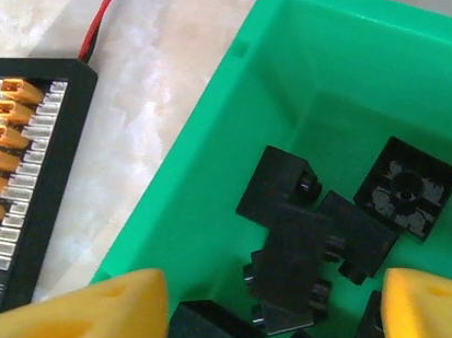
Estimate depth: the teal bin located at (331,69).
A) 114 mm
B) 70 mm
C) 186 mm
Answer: C) 186 mm
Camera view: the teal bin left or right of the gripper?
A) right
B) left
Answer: A) right
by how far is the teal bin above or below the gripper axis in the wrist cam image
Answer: 14 mm up
